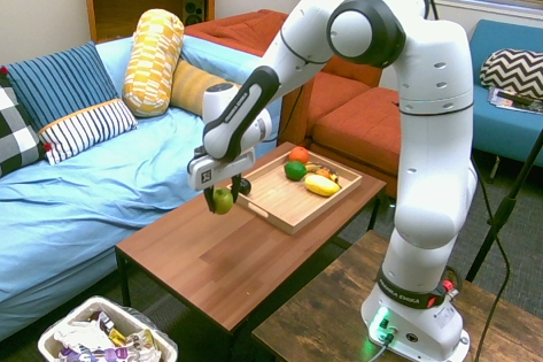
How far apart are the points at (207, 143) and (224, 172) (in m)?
0.20
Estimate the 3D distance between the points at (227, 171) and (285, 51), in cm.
41.0
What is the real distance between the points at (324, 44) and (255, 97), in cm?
15.8
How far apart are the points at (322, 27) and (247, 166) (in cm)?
48.8
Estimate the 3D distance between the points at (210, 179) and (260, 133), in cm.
20.5
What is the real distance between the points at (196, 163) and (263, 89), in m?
0.31
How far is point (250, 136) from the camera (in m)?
1.00
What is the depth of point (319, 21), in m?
0.79
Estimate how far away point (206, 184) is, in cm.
116.2
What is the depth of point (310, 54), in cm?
83.5
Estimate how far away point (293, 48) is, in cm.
83.6
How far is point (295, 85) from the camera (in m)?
0.88
